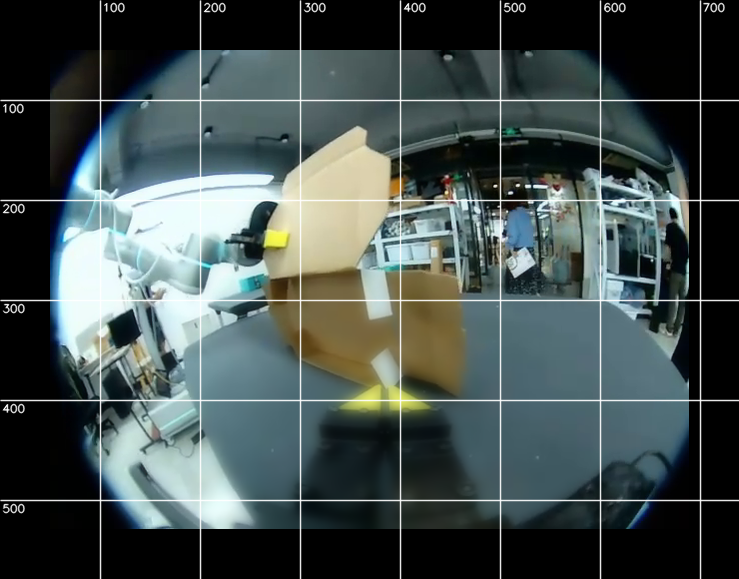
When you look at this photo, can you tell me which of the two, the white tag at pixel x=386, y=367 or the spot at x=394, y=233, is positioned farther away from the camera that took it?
spot at x=394, y=233
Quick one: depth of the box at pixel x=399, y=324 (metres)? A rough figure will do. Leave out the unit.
0.23
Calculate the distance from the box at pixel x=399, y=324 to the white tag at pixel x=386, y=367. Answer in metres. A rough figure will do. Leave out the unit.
0.06
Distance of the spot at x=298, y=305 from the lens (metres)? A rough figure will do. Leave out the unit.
0.34
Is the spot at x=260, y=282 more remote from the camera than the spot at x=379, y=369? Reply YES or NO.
YES
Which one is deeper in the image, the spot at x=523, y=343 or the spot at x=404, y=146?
spot at x=404, y=146
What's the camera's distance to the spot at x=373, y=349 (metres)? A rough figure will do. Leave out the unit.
0.28
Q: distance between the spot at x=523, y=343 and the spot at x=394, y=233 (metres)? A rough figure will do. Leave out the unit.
2.85
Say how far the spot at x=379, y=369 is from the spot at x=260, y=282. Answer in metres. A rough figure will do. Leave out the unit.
2.28
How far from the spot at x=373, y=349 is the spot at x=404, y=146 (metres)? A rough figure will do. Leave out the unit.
3.55
